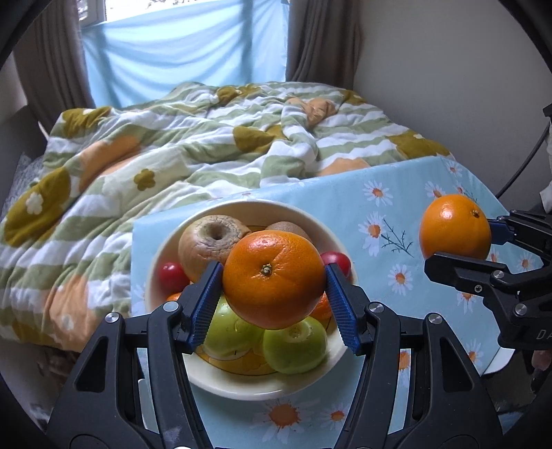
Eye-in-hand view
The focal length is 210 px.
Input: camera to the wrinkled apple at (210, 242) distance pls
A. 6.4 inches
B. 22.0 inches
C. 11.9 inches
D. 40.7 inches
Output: A.
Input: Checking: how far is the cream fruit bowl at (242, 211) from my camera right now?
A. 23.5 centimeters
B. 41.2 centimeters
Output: A.
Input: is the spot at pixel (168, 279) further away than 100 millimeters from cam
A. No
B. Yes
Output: B.
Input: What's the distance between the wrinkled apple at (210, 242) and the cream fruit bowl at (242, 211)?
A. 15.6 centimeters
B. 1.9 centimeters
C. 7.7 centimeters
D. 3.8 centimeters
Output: C.
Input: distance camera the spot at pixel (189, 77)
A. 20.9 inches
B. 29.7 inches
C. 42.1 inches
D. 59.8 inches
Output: C.
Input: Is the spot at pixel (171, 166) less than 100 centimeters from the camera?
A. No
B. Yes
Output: B.
